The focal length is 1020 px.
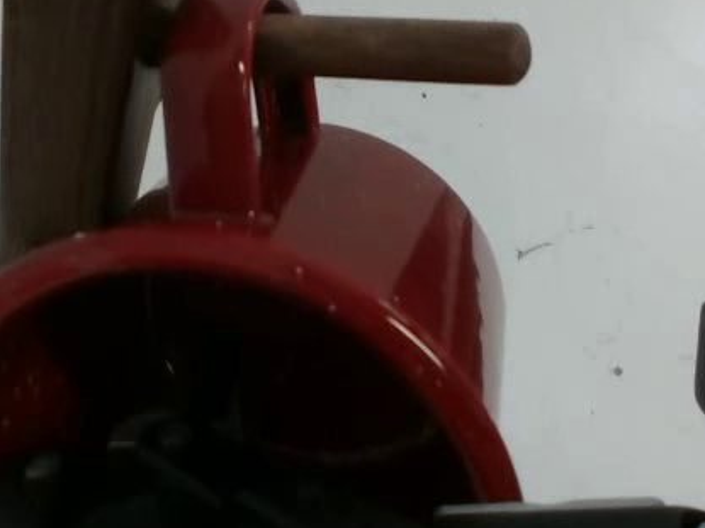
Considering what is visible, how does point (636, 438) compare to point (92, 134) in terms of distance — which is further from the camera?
point (636, 438)

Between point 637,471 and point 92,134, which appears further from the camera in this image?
point 637,471

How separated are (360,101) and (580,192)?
0.122 metres

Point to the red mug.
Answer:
[367, 226]

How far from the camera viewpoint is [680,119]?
58.3 cm

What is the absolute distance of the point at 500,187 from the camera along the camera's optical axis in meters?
0.520

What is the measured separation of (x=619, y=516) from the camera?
116 millimetres

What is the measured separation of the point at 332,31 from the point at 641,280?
395mm

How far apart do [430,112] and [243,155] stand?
387mm

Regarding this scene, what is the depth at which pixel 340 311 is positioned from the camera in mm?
143

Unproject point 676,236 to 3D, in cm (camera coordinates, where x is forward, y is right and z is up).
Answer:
(54.0, 16.6, 1.4)

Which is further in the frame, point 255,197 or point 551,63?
point 551,63

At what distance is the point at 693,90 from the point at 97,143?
1.613ft

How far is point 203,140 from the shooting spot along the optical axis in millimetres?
153

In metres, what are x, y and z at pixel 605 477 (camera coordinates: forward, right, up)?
(0.462, 0.110, -0.093)

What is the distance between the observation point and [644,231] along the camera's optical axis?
535 millimetres

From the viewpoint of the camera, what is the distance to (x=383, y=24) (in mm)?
153

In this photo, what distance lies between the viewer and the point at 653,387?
1.614 ft
